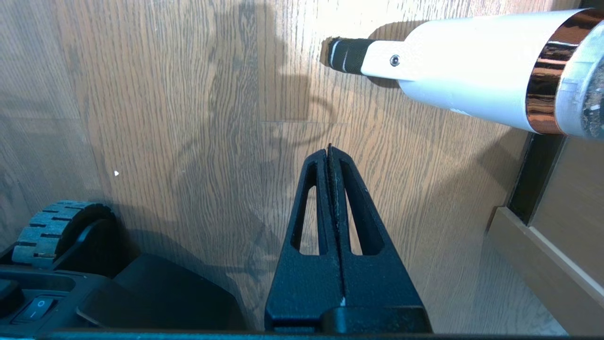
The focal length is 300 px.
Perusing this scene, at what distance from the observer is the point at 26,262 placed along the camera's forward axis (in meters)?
0.360

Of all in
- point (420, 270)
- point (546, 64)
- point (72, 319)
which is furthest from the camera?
point (420, 270)

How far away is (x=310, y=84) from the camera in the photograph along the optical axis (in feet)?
1.293

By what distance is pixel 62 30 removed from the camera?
0.374 metres

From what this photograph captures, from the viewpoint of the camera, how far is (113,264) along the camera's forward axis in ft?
1.524

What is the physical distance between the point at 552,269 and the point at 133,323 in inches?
18.51

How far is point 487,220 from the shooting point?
1.546 ft

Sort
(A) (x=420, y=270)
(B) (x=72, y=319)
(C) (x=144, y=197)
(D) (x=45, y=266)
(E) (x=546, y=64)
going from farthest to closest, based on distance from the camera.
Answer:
1. (A) (x=420, y=270)
2. (C) (x=144, y=197)
3. (D) (x=45, y=266)
4. (B) (x=72, y=319)
5. (E) (x=546, y=64)

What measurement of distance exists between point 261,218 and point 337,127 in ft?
0.609

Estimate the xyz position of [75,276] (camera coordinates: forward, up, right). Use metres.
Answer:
(0.314, -0.112, -0.238)

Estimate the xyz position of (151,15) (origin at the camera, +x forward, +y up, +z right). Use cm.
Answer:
(36.5, 18.6, -18.4)

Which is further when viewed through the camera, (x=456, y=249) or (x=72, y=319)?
(x=456, y=249)

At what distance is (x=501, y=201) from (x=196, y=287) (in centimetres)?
47.9

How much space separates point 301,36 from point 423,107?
18.3 centimetres

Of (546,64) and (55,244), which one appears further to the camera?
(55,244)

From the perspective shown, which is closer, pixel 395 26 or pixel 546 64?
pixel 546 64

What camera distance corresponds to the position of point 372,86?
0.395m

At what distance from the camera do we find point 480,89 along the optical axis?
211 millimetres

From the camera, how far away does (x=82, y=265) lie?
0.386m

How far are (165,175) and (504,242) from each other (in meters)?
0.509

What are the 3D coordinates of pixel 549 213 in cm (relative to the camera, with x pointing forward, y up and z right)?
(37.4, -5.5, 30.8)

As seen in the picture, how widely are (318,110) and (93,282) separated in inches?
12.69

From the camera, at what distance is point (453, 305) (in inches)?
21.46
